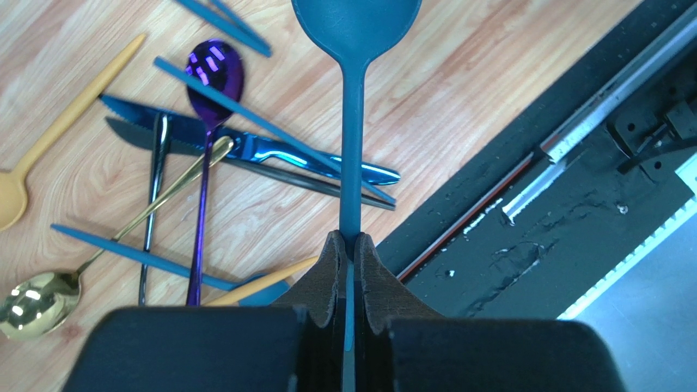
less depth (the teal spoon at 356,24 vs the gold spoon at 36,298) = teal spoon
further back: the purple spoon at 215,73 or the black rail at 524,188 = black rail
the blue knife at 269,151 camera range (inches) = 9.9
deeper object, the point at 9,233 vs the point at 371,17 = point at 9,233
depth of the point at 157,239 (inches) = 10.3
